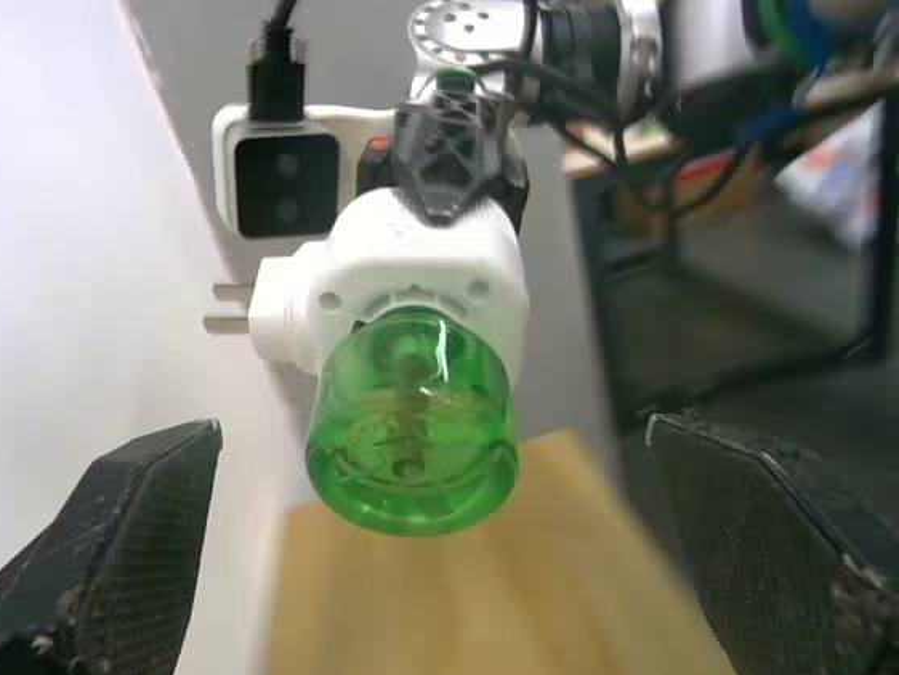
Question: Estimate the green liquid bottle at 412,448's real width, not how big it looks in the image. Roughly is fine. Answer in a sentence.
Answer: The green liquid bottle at 412,448 measures 4 cm across.

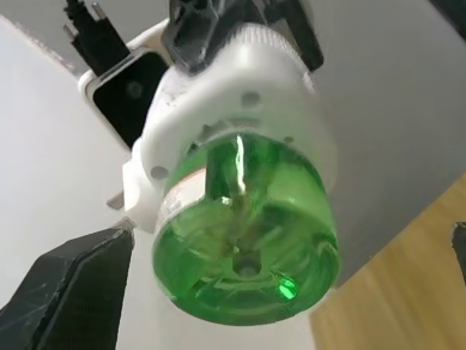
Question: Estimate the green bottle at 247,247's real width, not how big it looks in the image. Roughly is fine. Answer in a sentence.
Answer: The green bottle at 247,247 measures 4 cm across.

